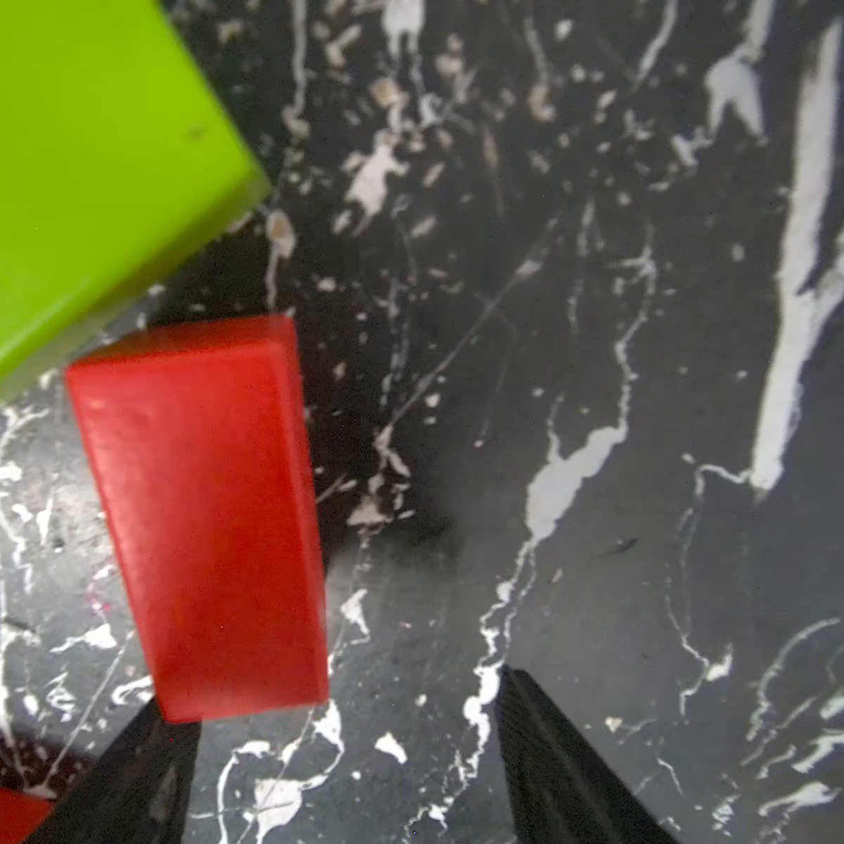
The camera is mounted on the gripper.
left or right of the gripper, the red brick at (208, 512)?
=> left
